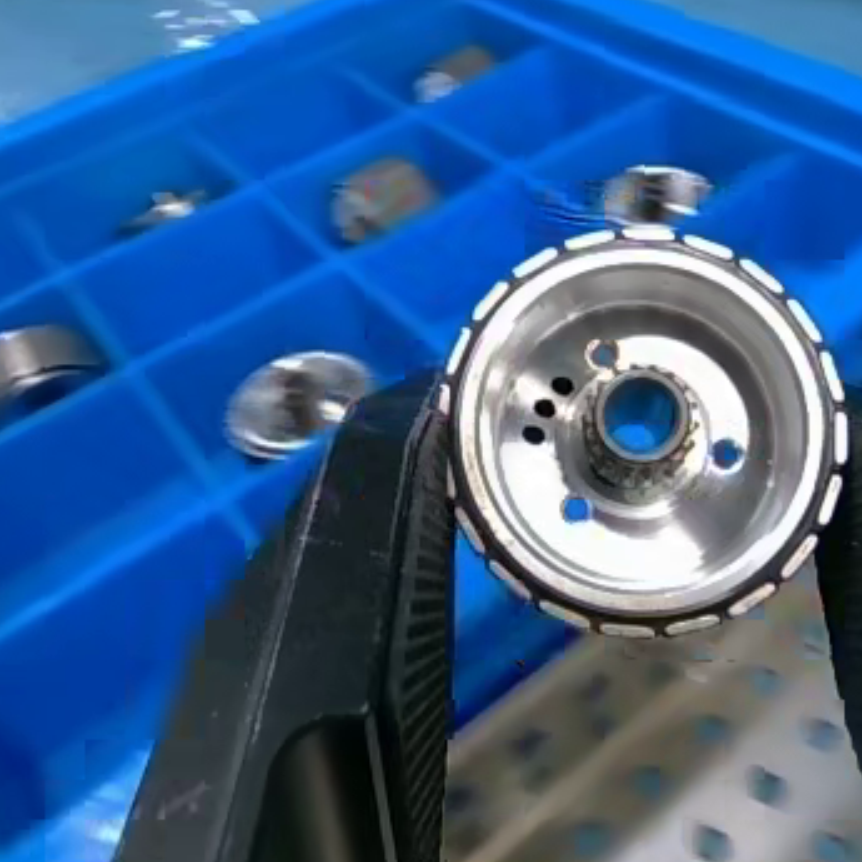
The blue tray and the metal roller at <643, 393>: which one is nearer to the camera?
The metal roller

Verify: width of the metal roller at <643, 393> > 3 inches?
No

